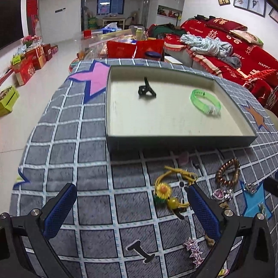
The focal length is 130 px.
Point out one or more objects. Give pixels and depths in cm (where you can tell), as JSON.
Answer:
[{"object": "tray", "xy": [173, 140], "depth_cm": 15.8}, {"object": "black clip", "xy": [145, 88], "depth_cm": 23.7}, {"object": "green bangle", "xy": [204, 101]}, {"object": "yellow sunflower tie", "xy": [164, 192]}, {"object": "checkered tabletop", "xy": [65, 149], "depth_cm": 16.0}]

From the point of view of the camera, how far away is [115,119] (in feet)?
0.670

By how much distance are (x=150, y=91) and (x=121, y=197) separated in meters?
0.194

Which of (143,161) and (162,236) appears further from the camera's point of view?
(143,161)

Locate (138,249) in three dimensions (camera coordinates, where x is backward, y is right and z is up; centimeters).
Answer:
(-10.1, 0.2, -11.3)

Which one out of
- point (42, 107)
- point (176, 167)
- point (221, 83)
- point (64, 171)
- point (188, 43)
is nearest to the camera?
point (64, 171)

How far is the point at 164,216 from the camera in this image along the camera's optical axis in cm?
12.6

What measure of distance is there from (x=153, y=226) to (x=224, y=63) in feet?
5.274

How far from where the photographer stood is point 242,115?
232 millimetres

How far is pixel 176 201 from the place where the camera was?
131 mm

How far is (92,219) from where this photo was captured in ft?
0.376

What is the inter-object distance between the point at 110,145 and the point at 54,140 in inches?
3.67

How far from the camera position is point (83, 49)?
0.640m

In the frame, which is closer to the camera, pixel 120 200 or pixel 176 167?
pixel 120 200

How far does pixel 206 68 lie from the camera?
3.672 ft

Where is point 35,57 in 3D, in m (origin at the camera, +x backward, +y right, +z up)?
(-1.354, -1.667, 1.403)

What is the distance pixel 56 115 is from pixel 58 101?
4.1cm

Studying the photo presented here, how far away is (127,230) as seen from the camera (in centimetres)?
11.3
